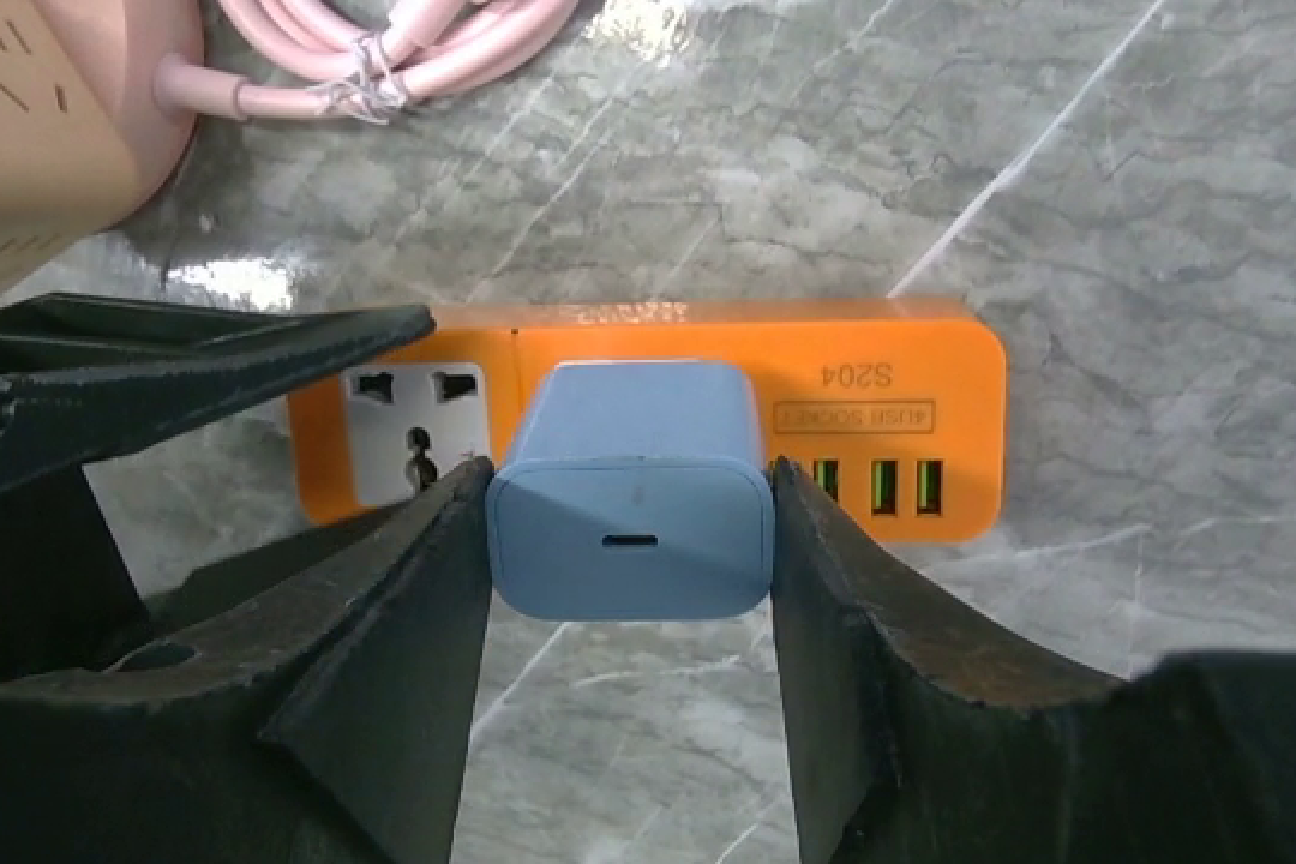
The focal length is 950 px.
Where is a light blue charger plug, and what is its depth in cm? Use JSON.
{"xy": [632, 500], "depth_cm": 13.7}
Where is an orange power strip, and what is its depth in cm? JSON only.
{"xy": [882, 392], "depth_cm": 19.7}
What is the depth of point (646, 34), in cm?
21.7
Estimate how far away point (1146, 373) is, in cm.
21.9
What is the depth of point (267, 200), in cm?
23.8
